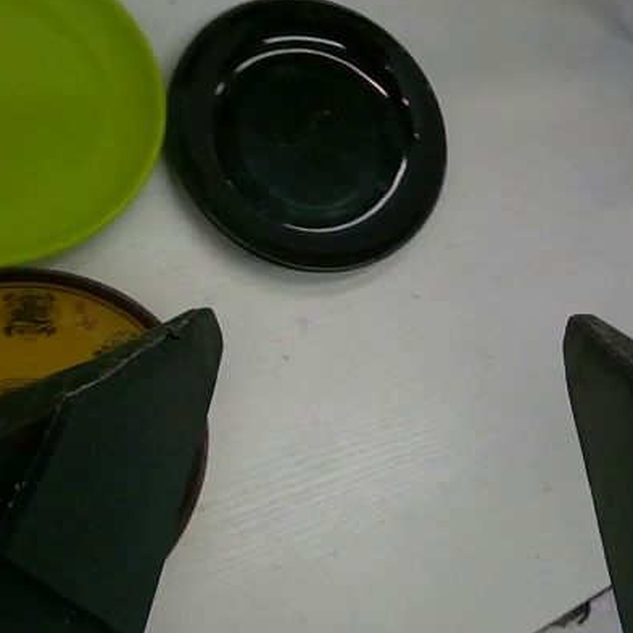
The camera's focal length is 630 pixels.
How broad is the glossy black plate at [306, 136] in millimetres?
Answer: roughly 148mm
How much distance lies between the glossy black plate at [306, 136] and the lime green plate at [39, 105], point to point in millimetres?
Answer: roughly 126mm
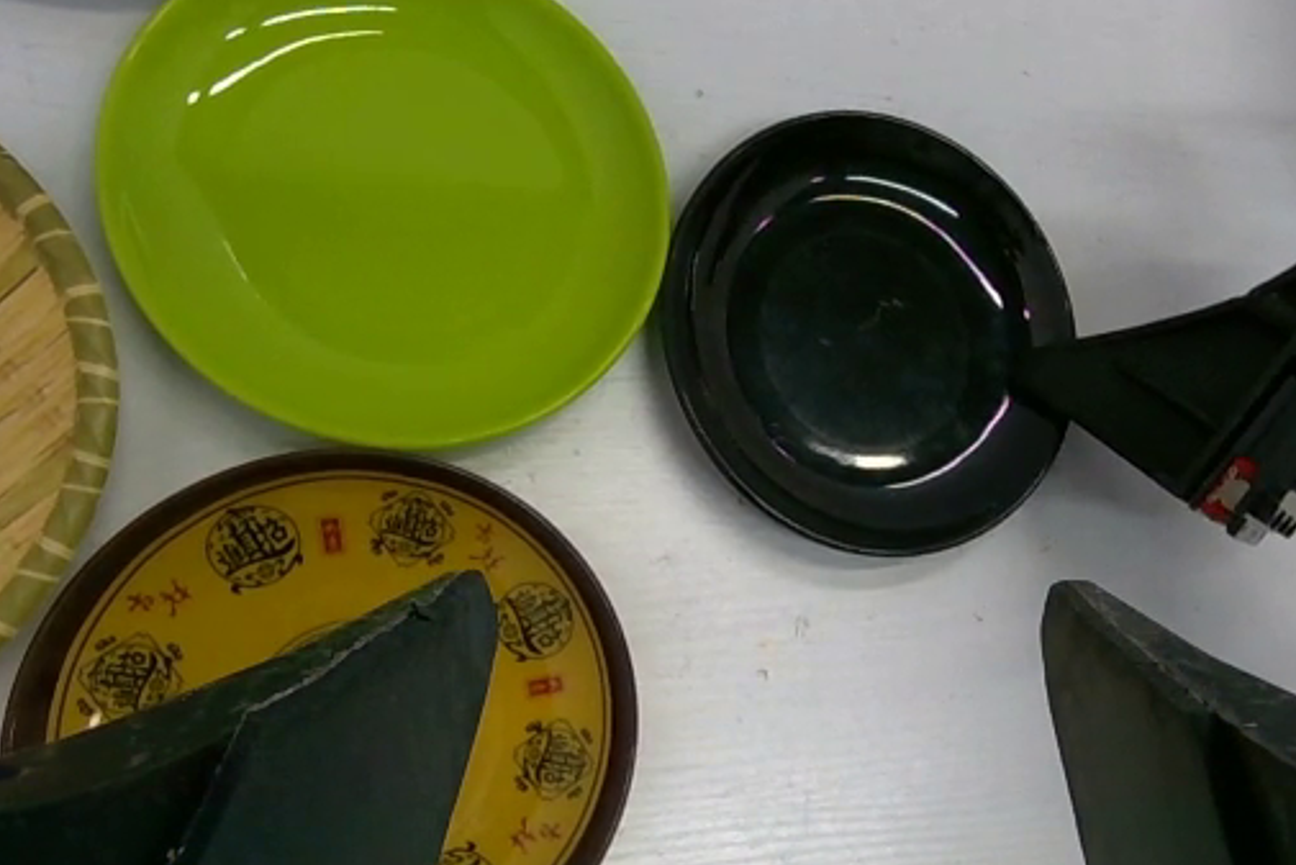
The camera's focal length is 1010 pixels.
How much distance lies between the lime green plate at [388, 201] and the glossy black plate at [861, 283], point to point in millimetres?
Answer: roughly 151mm
